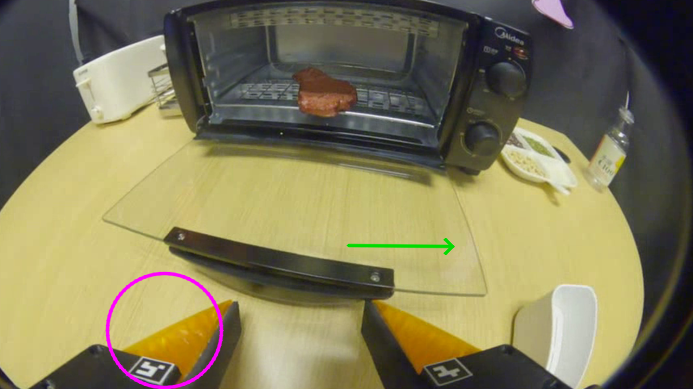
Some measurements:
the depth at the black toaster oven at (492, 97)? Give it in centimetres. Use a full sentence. In camera coordinates, the black toaster oven at (492, 97) has a depth of 19.0 cm.
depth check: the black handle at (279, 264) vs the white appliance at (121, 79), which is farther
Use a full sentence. Of the pair the black handle at (279, 264) and the white appliance at (121, 79), the one farther out is the white appliance.
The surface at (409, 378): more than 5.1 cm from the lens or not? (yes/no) yes
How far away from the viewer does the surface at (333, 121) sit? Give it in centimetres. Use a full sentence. The camera is separated from the surface at (333, 121) by 26.4 cm.
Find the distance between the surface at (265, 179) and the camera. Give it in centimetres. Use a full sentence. The camera sees the surface at (265, 179) at a depth of 24.5 cm.
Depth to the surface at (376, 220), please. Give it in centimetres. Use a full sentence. The camera depth at the surface at (376, 220) is 21.7 cm.
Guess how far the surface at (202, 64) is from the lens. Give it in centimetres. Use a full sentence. In camera coordinates, the surface at (202, 64) has a depth of 20.9 cm.
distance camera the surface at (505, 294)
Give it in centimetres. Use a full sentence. The surface at (505, 294) lies at roughly 16.7 cm from the camera.
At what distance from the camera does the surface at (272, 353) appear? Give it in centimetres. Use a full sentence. The surface at (272, 353) appears at a camera distance of 12.1 cm.
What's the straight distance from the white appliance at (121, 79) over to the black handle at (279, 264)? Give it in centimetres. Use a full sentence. The white appliance at (121, 79) and the black handle at (279, 264) are 48.8 cm apart.
